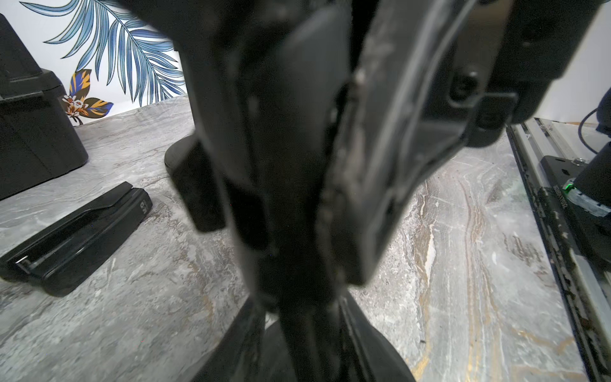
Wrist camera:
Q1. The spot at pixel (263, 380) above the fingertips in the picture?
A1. no

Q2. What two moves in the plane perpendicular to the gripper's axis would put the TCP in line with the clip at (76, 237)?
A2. 18.6 centimeters to the left and 3.2 centimeters down

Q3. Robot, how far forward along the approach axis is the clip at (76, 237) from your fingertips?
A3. around 7.5 centimeters

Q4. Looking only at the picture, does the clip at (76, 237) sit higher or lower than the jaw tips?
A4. higher

